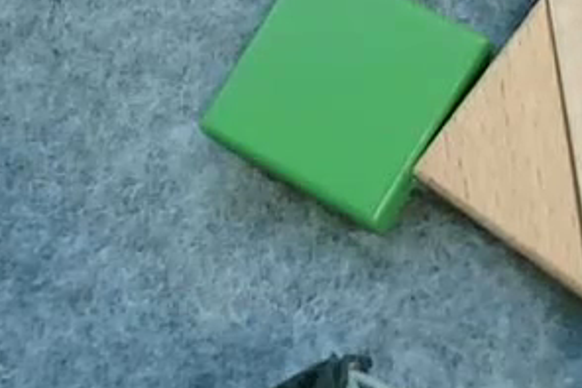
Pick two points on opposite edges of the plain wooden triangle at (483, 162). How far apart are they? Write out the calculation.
Actual span ≈ 2.4 cm
Opposite edges: (415, 173), (569, 149)
Span in pixels = sqrt((569 - 415)^2 + (173 - 149)^2) = 156 px
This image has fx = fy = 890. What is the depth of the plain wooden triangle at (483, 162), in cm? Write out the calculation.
Depth = focal length * actual span / span in pixels = 890 * 2.4 / 156 = 13.7 cm
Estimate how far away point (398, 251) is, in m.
0.150
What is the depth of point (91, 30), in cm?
17.3
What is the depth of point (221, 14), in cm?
16.6
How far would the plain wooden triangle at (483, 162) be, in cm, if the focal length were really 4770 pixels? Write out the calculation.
Depth = focal length * actual span / span in pixels = 4770 * 2.4 / 156 = 73.4 cm
